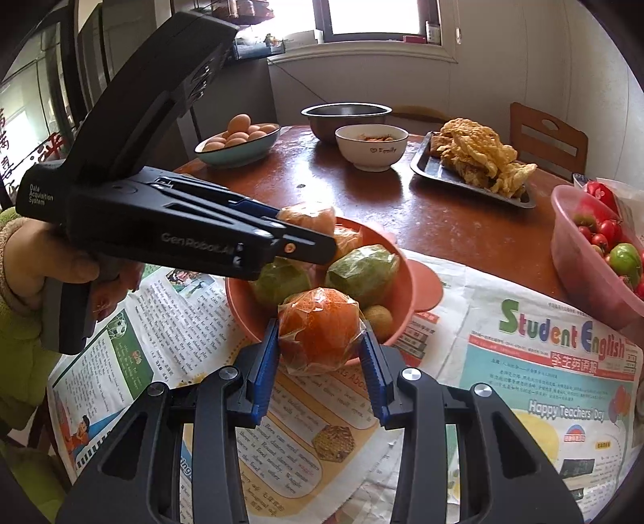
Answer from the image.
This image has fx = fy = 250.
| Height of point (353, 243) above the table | 3.2 cm |
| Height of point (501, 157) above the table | 6.0 cm |
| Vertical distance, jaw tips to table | 4.0 cm |
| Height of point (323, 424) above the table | 0.0 cm |
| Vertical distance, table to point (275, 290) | 3.4 cm |
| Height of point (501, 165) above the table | 4.8 cm |
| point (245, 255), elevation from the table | 9.9 cm |
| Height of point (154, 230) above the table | 12.3 cm |
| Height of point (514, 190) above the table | 2.4 cm |
